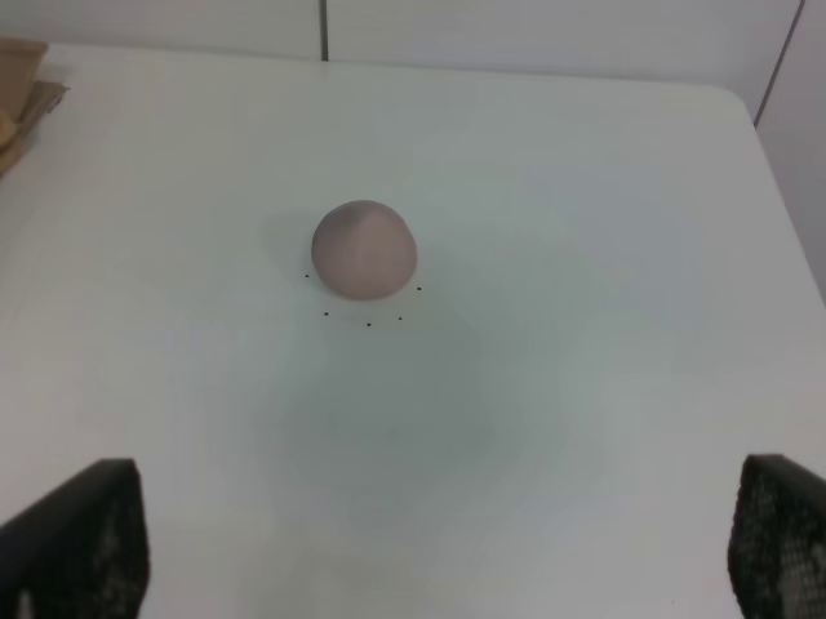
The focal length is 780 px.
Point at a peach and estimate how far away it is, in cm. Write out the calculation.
Position in the image: (364, 249)
Opposite edges: (311, 250), (416, 250)
Apparent span = 416 - 311 = 105 px
Physical span ≈ 6.7 cm
Distance from the camera = focal length × physical span / apparent span = 780 × 6.7 / 105 = 49.8 cm
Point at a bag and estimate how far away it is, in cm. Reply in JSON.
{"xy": [23, 97], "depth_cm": 59.7}
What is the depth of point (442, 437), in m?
0.445
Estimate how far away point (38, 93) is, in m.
0.638
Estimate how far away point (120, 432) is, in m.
0.443
